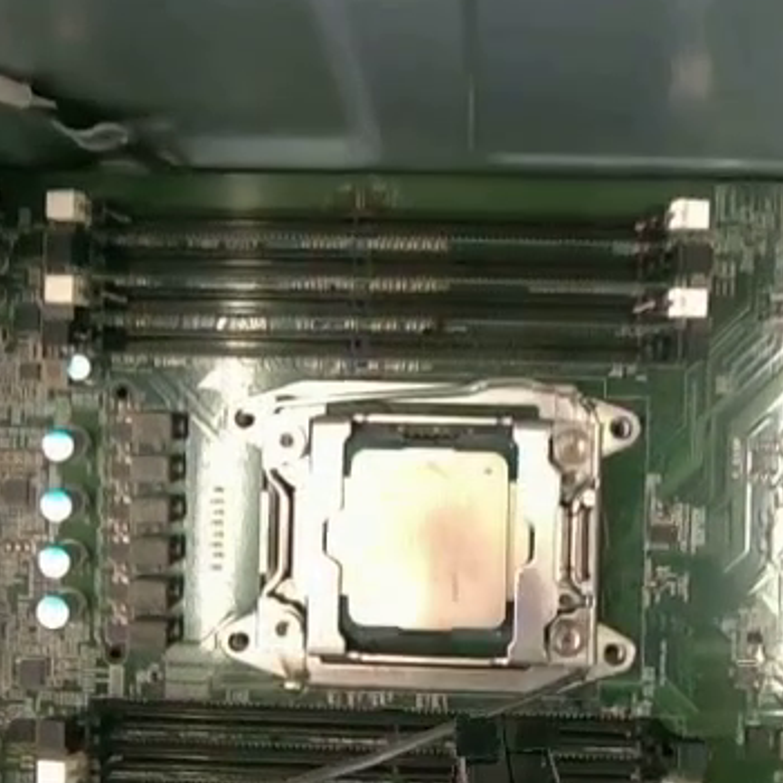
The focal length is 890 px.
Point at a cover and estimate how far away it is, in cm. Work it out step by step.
Position in the image: (585, 542)
Opposite edges: (196, 530), (598, 542)
Size in pixels = √((598 - 196)² + (542 - 530)²) = 402 px
Physical size ≈ 10.0 cm
Depth = focal length × physical size / size in pixels = 890 × 10.0 / 402 = 22.1 cm
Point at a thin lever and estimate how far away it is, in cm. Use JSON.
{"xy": [352, 763], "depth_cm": 21.8}
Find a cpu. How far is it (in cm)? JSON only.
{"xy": [421, 538], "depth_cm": 21.4}
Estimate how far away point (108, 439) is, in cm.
22.4
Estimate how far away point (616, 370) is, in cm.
22.1
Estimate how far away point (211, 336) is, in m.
0.222
